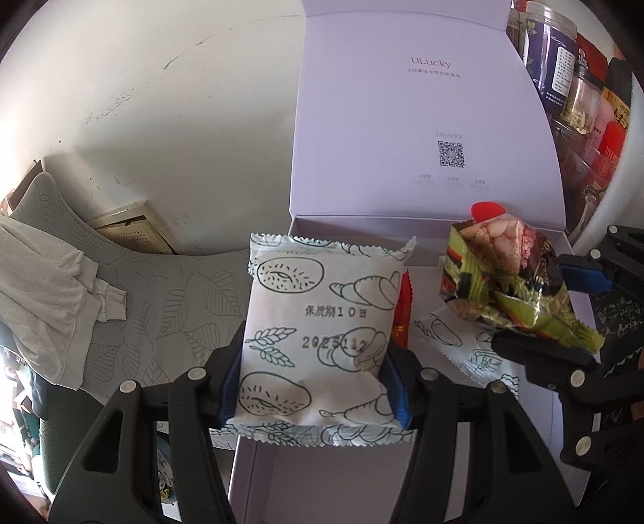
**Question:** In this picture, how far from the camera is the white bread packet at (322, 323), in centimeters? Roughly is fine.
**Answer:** About 8 centimeters

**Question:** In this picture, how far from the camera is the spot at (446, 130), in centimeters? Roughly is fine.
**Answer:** About 14 centimeters

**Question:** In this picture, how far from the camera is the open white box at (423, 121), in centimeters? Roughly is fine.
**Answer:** About 14 centimeters

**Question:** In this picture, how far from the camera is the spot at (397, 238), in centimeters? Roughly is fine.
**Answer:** About 17 centimeters

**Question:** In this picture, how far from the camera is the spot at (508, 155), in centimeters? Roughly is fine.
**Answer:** About 13 centimeters

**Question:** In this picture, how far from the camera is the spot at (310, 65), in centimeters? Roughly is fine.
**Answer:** About 16 centimeters

